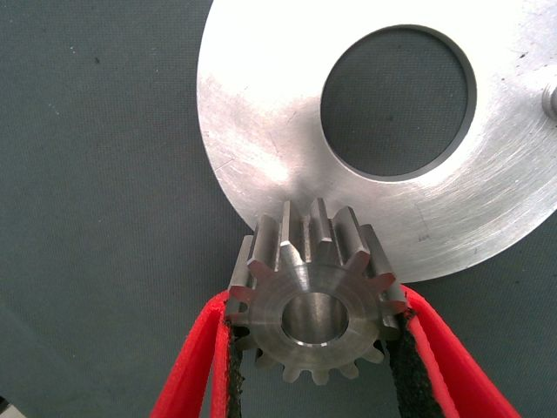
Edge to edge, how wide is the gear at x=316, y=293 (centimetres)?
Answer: 4
